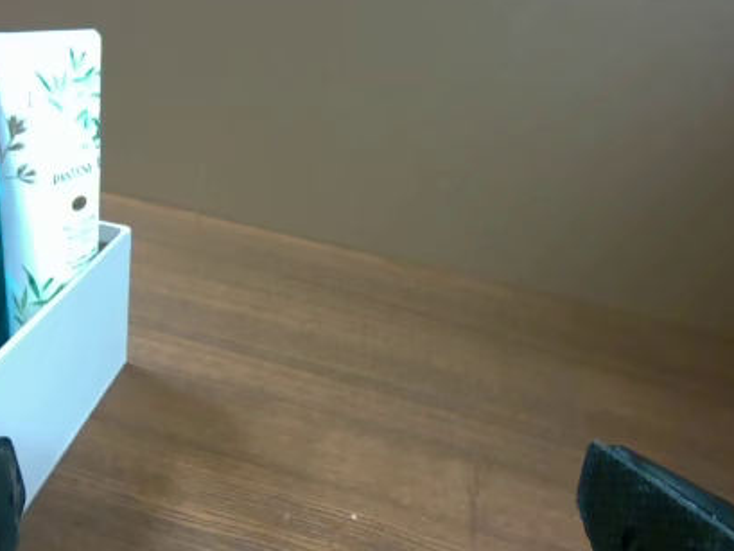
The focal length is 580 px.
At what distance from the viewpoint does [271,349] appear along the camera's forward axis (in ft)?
1.439

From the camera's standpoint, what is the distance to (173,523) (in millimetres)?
289

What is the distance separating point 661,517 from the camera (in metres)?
0.082

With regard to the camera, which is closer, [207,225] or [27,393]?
[27,393]

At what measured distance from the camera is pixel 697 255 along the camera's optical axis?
606 millimetres

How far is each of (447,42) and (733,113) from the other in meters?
0.263

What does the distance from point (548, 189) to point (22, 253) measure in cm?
47.3

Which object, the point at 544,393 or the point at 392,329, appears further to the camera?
the point at 392,329

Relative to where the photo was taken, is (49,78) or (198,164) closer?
(49,78)

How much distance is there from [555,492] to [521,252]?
0.295 metres

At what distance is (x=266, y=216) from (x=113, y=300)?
0.302 metres

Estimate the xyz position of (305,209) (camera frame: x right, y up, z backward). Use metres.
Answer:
(-0.066, 0.071, -0.618)

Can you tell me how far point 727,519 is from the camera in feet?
0.242

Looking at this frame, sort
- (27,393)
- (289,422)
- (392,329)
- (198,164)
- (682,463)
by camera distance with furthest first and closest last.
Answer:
(198,164)
(392,329)
(682,463)
(289,422)
(27,393)

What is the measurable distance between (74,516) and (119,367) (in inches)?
4.52

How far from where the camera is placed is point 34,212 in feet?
0.904

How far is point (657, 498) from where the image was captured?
83mm

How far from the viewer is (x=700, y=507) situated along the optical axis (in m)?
0.077

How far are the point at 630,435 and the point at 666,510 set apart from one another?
0.403 meters

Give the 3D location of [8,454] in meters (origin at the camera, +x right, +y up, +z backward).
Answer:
(-0.055, -0.028, -0.086)

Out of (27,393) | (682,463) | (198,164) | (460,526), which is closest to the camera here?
(27,393)

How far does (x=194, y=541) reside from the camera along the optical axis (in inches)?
11.15

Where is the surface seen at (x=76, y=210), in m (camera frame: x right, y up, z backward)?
(-0.155, 0.034, -0.296)
